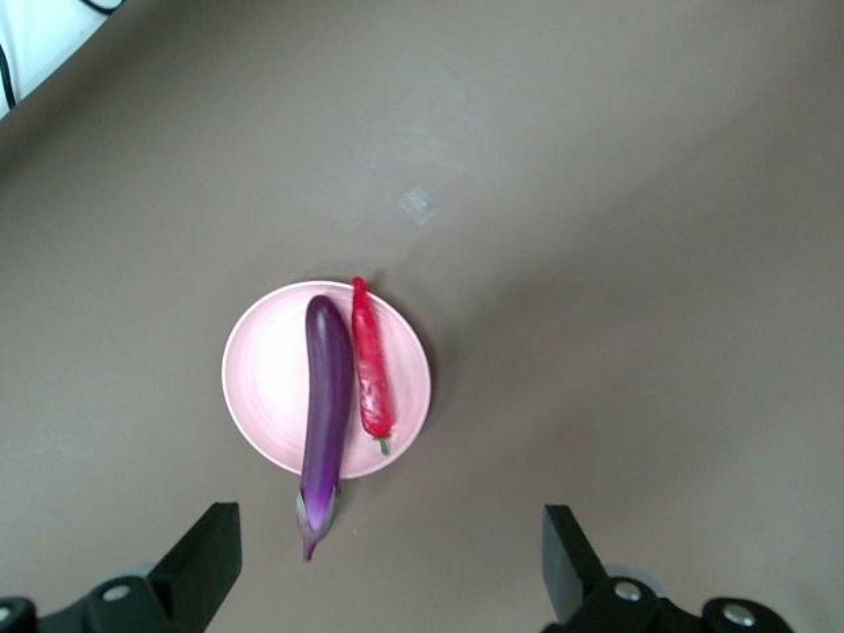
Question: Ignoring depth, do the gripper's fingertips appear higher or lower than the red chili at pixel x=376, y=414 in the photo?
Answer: The gripper's fingertips are lower in the photo.

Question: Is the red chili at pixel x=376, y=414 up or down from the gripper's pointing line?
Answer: Go down.

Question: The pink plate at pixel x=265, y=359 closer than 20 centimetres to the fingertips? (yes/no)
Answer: no

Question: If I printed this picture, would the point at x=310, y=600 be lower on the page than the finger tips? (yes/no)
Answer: Yes.

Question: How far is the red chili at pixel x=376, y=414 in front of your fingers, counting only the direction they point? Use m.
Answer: Estimated 0.312 metres.

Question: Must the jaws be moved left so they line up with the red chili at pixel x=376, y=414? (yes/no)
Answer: yes

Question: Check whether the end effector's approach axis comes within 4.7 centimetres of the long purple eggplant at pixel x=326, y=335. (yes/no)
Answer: no

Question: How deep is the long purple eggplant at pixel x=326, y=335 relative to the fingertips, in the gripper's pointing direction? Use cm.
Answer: Around 29.1 centimetres forward.

